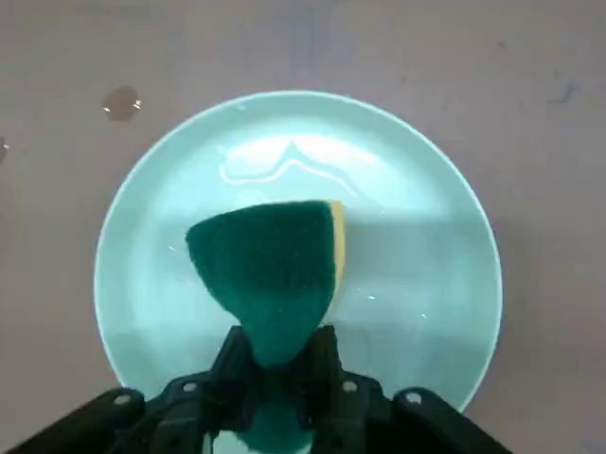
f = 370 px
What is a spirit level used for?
It is used to check whether a surface is perfectly horizontal or vertical.

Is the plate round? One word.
Yes

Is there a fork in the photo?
No, there is no fork in view.

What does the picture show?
A black gripper holds a green and yellow sponge over a pale round plate on a dull, brownish-grey surface with a few drops of liquid.

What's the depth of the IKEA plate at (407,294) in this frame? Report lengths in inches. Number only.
7

